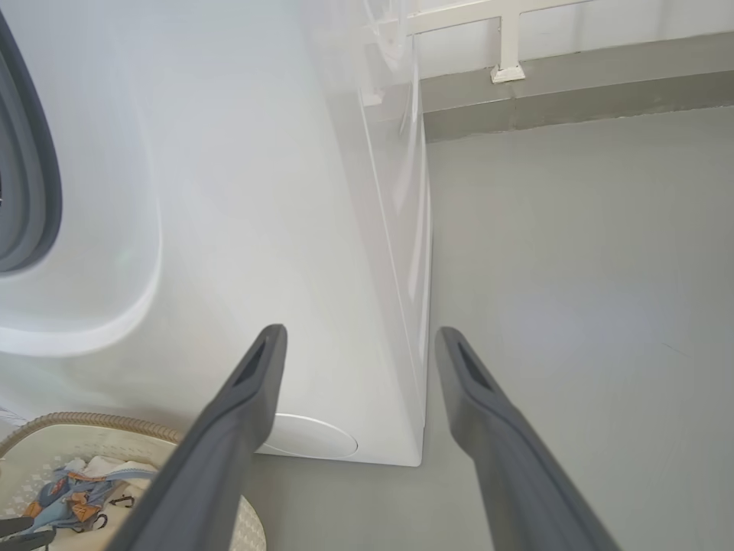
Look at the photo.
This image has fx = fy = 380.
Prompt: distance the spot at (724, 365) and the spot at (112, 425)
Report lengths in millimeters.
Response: ~586 millimeters

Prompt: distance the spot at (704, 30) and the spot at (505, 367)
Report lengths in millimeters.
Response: ~880 millimeters

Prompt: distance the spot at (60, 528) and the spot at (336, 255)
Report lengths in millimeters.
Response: ~380 millimeters

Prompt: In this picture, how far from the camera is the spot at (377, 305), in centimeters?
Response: That's 18.8 centimeters.

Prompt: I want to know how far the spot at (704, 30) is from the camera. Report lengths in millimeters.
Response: Approximately 749 millimeters.

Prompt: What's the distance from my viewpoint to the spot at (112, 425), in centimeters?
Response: Maybe 32.5 centimeters.

